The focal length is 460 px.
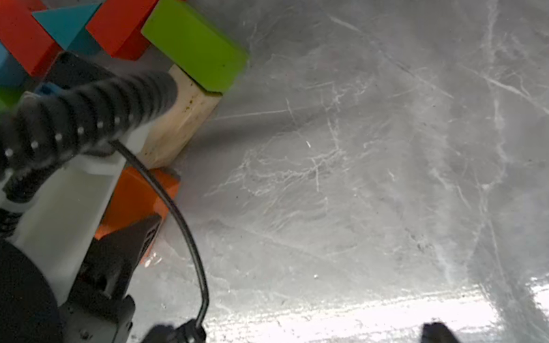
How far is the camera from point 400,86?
278 millimetres

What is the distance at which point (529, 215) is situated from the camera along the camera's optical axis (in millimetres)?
269

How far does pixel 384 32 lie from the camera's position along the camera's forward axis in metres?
0.277

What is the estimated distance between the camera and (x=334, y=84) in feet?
0.946

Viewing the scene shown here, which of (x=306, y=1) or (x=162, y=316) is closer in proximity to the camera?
(x=306, y=1)

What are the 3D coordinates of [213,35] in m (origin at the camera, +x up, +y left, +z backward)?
(0.079, 0.038, -0.275)

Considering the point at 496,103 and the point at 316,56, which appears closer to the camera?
the point at 496,103

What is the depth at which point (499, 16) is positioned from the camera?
259 mm

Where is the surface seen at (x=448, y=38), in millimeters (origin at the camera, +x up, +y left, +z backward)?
(75, -105, -268)

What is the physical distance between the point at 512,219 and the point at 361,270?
0.092m

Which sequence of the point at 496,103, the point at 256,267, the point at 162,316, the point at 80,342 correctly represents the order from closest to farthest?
the point at 80,342
the point at 496,103
the point at 256,267
the point at 162,316

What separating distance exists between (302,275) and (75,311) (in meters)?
0.142

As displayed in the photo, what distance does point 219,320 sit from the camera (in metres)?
0.325

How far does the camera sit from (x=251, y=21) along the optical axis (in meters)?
0.298

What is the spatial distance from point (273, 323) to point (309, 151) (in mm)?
107

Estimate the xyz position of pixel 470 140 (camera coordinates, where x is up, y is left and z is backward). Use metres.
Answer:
(0.019, -0.116, -0.272)

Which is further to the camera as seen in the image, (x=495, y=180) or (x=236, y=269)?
(x=236, y=269)

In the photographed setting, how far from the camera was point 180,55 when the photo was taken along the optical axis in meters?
0.281

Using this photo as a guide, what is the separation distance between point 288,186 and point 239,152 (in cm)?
3.9

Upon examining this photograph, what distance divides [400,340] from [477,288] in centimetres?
5.5

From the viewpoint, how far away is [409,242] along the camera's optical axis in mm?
288

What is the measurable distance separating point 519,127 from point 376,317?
0.446 ft

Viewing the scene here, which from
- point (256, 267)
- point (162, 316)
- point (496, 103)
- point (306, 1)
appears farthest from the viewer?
point (162, 316)
